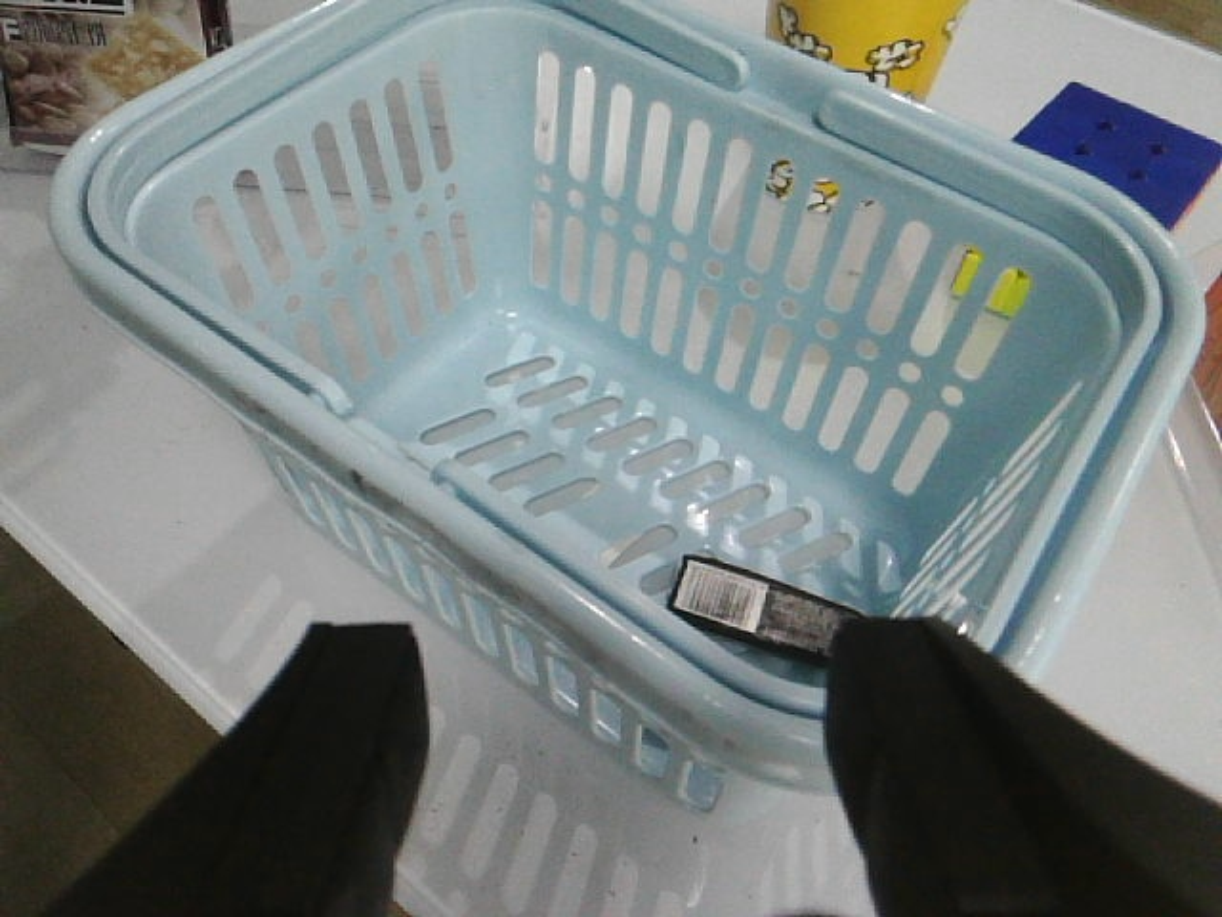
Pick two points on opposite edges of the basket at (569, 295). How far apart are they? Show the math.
True size ≈ 31.0 cm
Edge pixels: (187, 76), (1073, 600)
Apparent size = √((1073 - 187)² + (600 - 76)²) = 1029 px
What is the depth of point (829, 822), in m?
0.366
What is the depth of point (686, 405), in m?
0.469
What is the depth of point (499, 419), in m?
0.464
